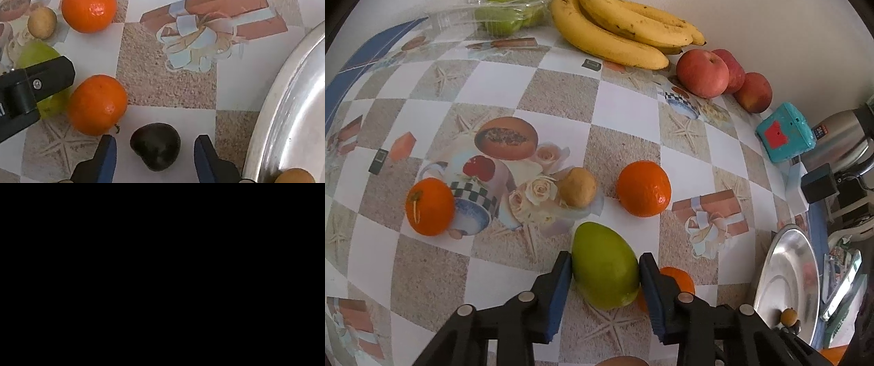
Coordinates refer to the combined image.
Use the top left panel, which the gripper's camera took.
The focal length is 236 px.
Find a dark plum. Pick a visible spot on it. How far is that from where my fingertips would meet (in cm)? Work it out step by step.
Where the fingertips would meet: at (155, 145), depth ≈ 12.9 cm
Dark plum: at (155, 145), depth ≈ 11.9 cm
Ahead = object depth − fingertip depth = 11.9 − 12.9 = -1.0 cm
Right of the fingertips ≈ 0.0 cm
Down from the fingertips ≈ -0.3 cm
Straight-line distance = √(ahead² + right² + down²) = √((-1.0)² + 0.0² + (-0.3)²) = 1.0 cm
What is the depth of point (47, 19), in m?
0.166
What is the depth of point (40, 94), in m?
0.110
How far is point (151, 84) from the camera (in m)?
0.151
